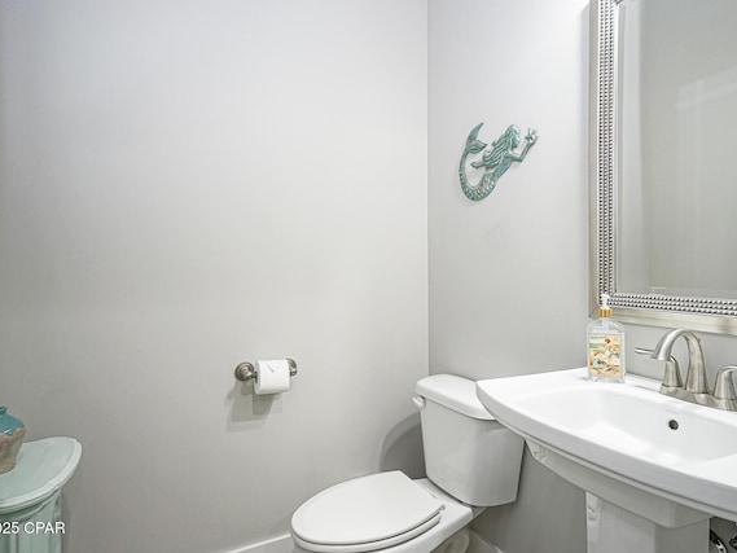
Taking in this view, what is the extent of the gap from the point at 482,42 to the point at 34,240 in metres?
1.69

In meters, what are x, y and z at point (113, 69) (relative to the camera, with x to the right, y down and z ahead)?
(-0.85, -0.69, 1.42)

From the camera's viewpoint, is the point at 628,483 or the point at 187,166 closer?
the point at 628,483

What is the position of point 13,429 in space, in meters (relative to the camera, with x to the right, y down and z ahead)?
(-0.88, 0.38, 1.07)

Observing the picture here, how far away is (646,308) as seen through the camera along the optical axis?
3.40 feet

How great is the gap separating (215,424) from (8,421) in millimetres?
619

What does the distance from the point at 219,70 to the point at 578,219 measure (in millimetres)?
1357

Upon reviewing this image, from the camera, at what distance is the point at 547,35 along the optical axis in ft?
4.29

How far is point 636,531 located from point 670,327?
0.49 meters

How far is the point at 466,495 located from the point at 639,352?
29.0 inches

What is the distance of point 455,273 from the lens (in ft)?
5.75

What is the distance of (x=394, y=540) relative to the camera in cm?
117

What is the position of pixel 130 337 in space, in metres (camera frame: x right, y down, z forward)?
(-0.81, 0.21, 1.45)

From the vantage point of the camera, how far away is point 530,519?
1381 millimetres

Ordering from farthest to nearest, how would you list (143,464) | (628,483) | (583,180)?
(143,464) → (583,180) → (628,483)

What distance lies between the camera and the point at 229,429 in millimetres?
1583

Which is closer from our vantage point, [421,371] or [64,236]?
[64,236]

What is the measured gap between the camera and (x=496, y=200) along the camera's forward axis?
4.96 ft

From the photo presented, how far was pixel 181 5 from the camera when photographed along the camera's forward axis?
1.50 meters

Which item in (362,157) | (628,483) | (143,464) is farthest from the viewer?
(362,157)

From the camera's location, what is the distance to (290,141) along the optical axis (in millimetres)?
1670

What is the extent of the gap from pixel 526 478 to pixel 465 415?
0.33 metres

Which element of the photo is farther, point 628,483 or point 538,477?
point 538,477
